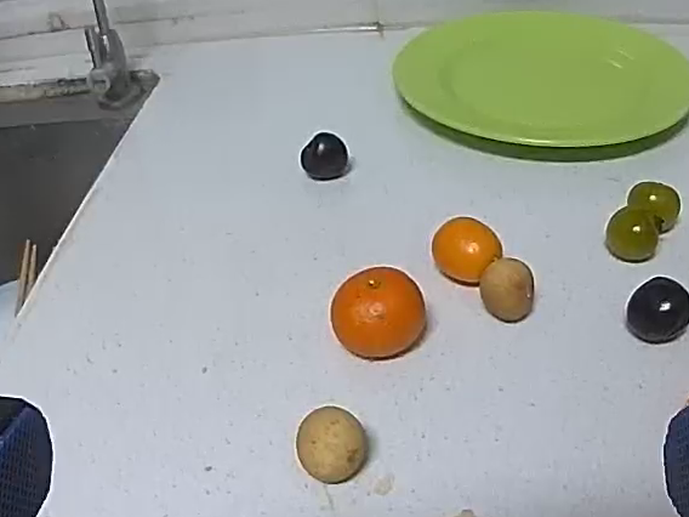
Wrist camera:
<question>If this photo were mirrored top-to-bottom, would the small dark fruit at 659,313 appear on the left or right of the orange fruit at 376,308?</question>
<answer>right</answer>
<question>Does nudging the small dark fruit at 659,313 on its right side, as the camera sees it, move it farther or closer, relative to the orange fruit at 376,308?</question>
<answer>closer</answer>
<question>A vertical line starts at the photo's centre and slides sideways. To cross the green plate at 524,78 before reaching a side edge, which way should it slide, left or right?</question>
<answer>right</answer>
